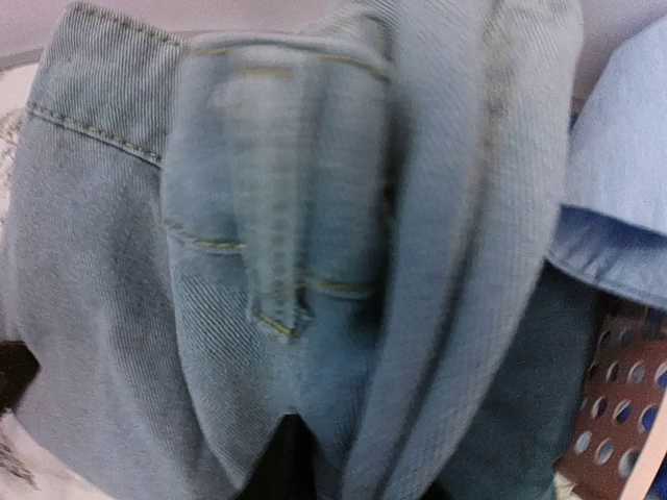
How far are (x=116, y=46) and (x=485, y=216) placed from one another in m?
0.115

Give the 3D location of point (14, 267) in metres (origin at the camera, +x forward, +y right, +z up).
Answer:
(0.096, -0.113, -0.007)

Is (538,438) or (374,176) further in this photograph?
(538,438)

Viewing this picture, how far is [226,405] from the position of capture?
9.2 cm

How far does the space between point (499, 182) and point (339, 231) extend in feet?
0.116

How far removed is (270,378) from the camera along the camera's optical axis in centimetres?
9.0

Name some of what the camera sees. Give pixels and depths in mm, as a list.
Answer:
- pale-blue cloth [615,188]: 83 mm

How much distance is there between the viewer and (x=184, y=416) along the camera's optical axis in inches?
3.95

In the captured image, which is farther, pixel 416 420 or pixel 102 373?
pixel 102 373

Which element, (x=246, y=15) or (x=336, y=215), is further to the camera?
(x=246, y=15)

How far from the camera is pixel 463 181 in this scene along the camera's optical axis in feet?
0.204

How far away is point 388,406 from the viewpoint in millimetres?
70

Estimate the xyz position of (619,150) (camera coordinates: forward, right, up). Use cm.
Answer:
(8.5, 9.4, 3.1)

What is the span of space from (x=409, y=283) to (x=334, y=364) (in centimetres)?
2.9

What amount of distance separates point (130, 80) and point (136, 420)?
110mm

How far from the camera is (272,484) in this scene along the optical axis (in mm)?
62

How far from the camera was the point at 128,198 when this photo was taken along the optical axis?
0.321 ft

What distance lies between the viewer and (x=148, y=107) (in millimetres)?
96
